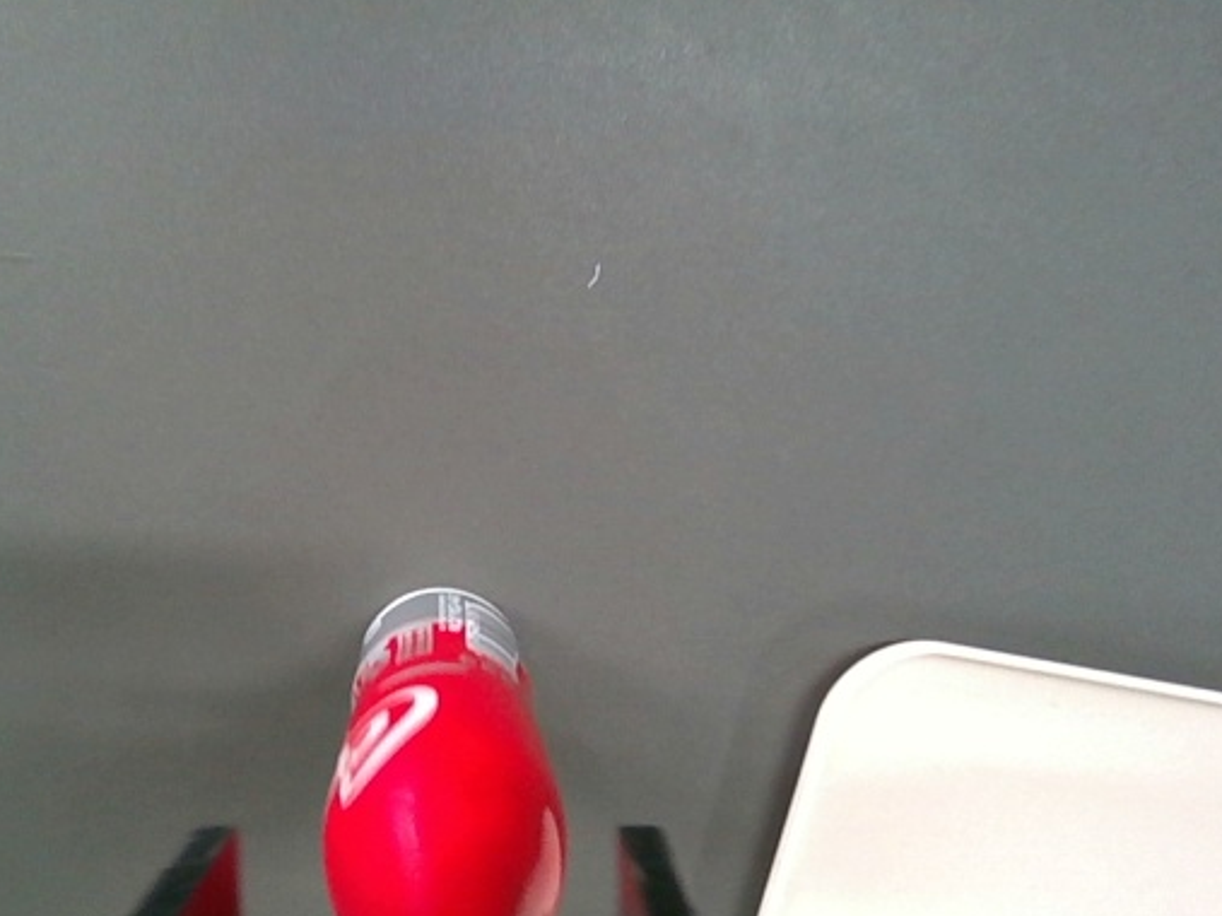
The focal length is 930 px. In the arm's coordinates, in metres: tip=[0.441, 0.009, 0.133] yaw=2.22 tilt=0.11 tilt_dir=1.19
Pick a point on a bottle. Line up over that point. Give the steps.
Bottle: pixel (439, 811)
Spot straight below the gripper: (415, 865)
Error right in the image ≈ 0.004 m
Error up in the image ≈ 0.015 m
Image right, in the arm's axes = (cos(yaw), sin(yaw)) = (cos(2.22), sin(2.22)) = (-0.605, 0.797)
Image up, in the arm's axes = (-sin(yaw), cos(yaw)) = (-0.797, -0.605)
Move = error right * image right + error up * image up = 0.004 * (-0.605, 0.797) + 0.015 * (-0.797, -0.605) = (-0.014, -0.006) m
New position = tip + move = (0.441, 0.009) + (-0.014, -0.006) = (0.427, 0.003) m
Distance to move = sqrt((-0.014)^2 + (-0.006)^2) = 0.015 m
Lined up already (within 0.02 m)? 0.015 < 0.02, so yes
